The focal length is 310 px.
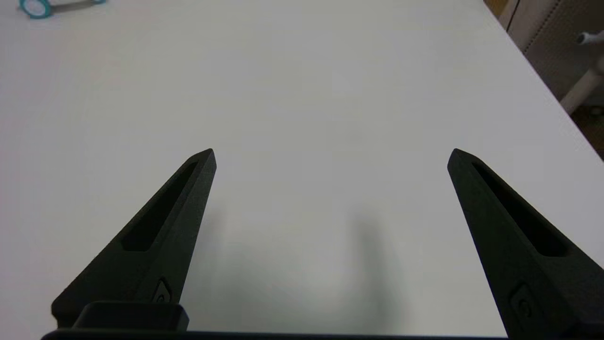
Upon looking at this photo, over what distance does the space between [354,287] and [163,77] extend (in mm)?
246

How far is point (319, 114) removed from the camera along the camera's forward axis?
25.3cm

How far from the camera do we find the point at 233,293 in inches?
6.09

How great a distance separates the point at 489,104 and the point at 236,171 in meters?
0.235

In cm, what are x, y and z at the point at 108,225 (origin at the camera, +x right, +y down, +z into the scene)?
(-11.4, 3.2, 17.8)

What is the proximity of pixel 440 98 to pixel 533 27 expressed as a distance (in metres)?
1.347

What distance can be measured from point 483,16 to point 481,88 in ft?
0.702

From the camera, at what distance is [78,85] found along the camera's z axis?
264 mm

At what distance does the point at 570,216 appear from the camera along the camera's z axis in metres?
0.191

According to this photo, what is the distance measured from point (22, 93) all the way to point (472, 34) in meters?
0.482

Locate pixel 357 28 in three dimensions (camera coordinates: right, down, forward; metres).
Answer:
(0.068, -0.179, 0.379)

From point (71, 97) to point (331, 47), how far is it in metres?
0.251

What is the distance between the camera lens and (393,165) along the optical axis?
0.721 feet

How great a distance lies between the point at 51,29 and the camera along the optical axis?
33.3 centimetres

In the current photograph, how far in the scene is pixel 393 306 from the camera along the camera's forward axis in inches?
6.15

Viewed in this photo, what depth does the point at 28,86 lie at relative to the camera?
0.850 ft

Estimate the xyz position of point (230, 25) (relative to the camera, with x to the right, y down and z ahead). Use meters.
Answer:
(-0.087, -0.176, 0.364)

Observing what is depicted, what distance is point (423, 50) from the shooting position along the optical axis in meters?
0.346

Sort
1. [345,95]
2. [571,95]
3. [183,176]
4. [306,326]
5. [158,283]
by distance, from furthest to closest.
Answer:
[571,95] → [345,95] → [306,326] → [183,176] → [158,283]

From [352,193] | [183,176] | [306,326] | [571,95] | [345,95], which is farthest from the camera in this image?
[571,95]

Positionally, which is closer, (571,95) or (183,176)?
(183,176)

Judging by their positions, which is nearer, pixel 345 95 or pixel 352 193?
pixel 352 193

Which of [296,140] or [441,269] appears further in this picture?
[296,140]
